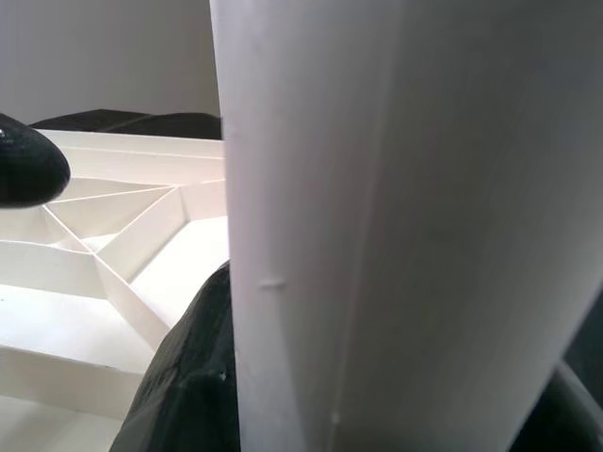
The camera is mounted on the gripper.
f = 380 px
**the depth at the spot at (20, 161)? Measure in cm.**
It's roughly 8.5 centimetres from the lens.

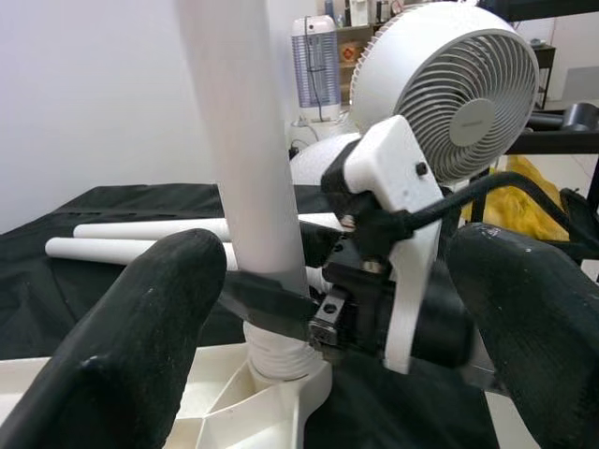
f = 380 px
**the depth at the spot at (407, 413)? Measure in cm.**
It's roughly 24.1 centimetres from the lens.

